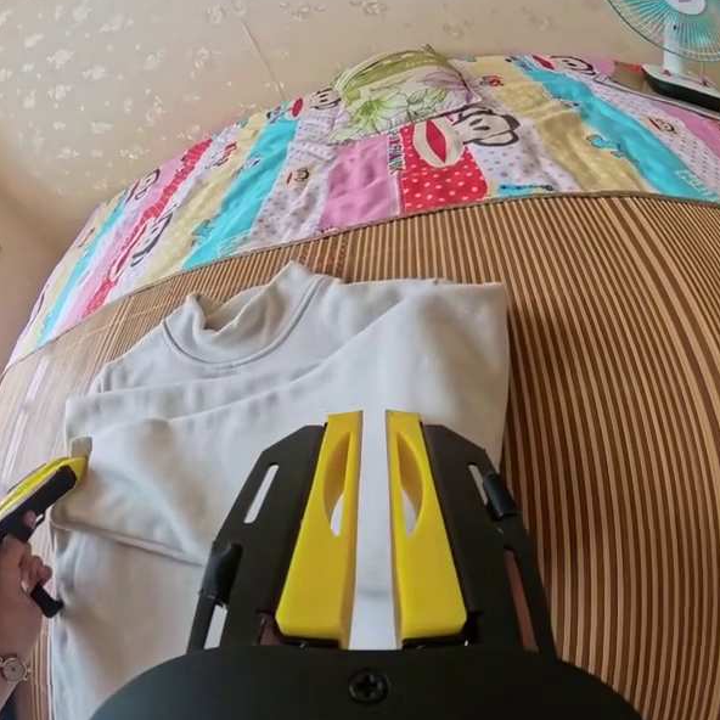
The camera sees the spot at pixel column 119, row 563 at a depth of 9.6in.
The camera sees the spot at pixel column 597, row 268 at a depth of 10.9in.
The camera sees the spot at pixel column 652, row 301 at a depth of 9.5in.
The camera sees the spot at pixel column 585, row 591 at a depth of 5.9in.
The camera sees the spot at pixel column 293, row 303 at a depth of 13.4in.
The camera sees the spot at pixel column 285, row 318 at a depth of 13.2in.
